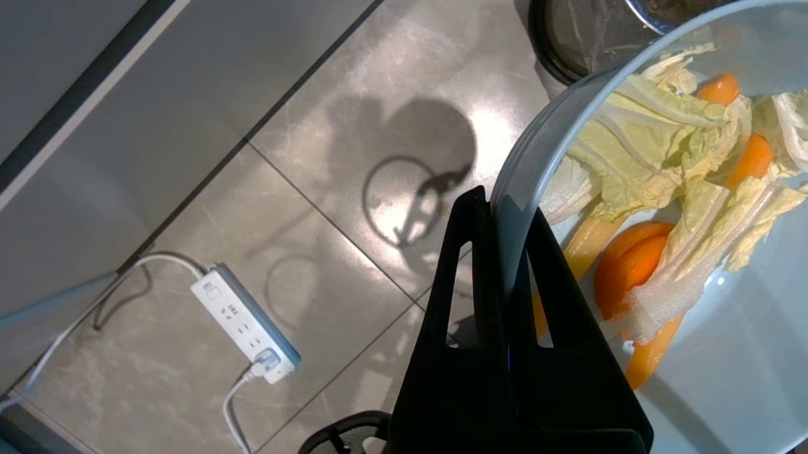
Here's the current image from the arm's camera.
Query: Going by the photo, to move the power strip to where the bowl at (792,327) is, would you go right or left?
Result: right
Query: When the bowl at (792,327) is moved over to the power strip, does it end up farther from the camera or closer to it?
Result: farther
